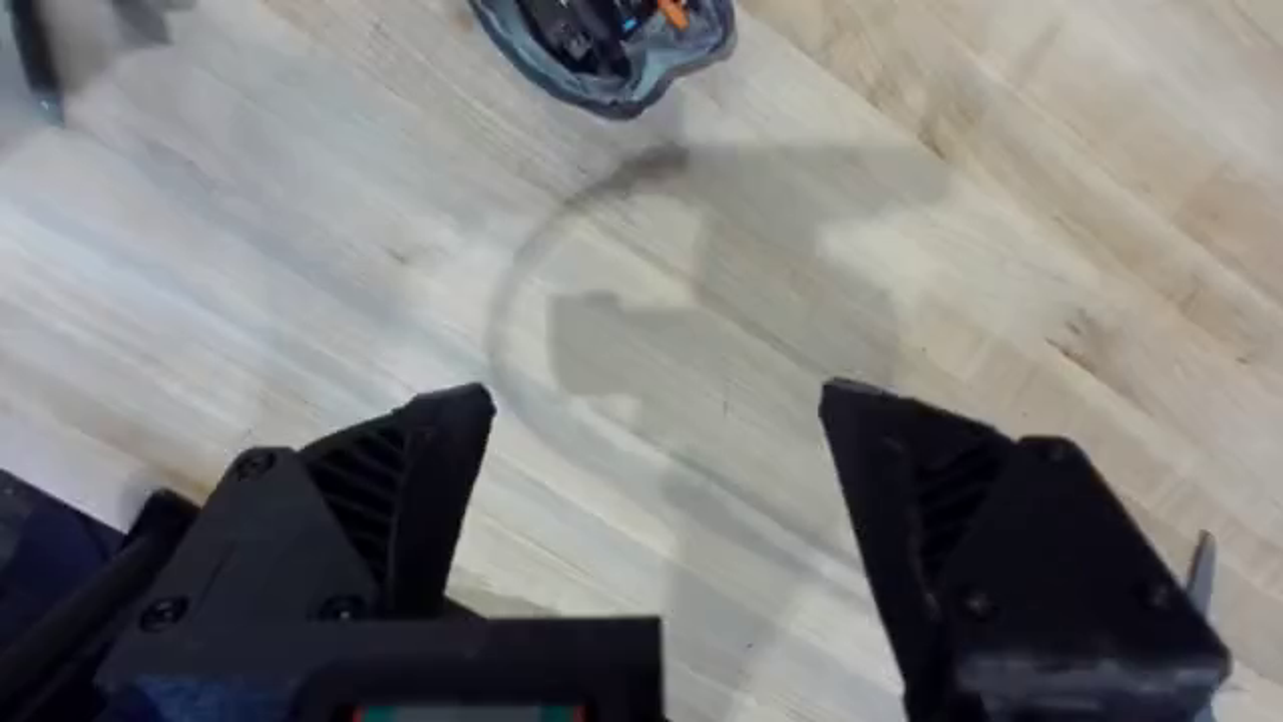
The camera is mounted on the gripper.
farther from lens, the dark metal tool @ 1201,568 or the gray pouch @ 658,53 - the dark metal tool
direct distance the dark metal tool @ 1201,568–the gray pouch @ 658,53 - 45.4 cm
